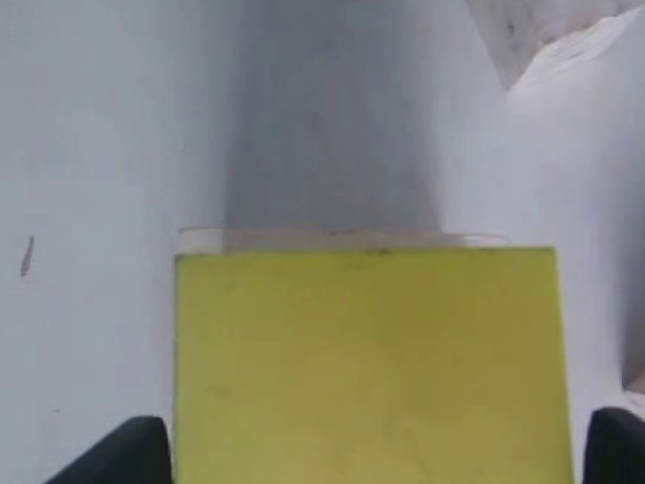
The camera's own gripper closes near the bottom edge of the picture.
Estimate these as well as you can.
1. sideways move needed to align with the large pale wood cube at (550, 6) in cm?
Close to 5.8cm right.
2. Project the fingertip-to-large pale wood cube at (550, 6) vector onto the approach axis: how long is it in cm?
About 14.2cm, forward only.
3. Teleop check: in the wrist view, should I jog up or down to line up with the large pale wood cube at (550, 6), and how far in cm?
7.2cm up in the tool frame.
